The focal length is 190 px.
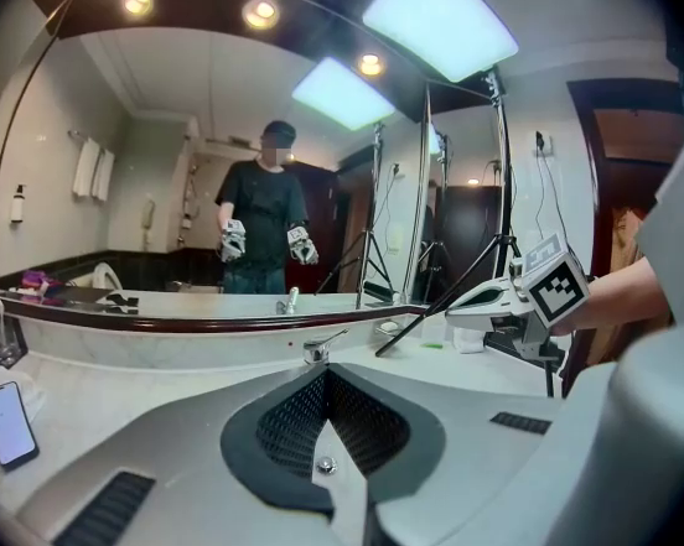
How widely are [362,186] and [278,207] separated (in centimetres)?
124.5

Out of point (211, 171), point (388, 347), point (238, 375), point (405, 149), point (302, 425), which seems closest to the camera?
point (302, 425)

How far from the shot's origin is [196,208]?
1.58 m

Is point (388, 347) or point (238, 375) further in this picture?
point (388, 347)

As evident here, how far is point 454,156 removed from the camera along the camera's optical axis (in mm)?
853

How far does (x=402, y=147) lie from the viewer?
3.374 feet

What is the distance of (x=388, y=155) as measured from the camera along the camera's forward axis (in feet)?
3.56

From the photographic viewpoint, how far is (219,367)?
1.182ft

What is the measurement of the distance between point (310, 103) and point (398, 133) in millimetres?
620

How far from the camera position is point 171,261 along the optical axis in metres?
1.34

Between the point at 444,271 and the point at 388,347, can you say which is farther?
the point at 444,271

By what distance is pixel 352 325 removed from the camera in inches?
21.82

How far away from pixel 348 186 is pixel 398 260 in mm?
1338

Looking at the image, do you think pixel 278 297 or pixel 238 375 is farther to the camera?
pixel 278 297

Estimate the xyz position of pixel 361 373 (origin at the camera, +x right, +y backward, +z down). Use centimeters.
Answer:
(1.1, -9.4, 5.4)

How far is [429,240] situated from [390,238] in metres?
0.23

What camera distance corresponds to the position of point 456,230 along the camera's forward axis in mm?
880

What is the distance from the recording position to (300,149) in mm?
1733

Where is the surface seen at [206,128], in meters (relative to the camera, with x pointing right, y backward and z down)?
(-1.259, -1.230, -1.387)

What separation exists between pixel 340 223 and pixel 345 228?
0.09 metres

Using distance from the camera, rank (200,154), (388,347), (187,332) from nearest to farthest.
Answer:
(187,332)
(388,347)
(200,154)

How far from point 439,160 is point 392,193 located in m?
0.34

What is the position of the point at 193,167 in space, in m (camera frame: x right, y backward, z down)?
(-1.521, -1.444, -1.106)
